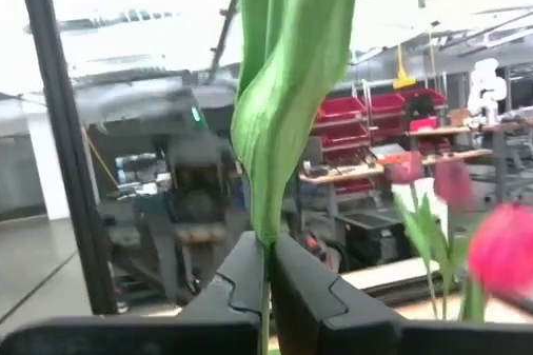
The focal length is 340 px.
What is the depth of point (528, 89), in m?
4.361
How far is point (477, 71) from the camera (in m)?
3.030
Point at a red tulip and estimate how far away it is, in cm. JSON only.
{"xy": [512, 243], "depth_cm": 18.1}
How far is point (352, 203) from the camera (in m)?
3.654
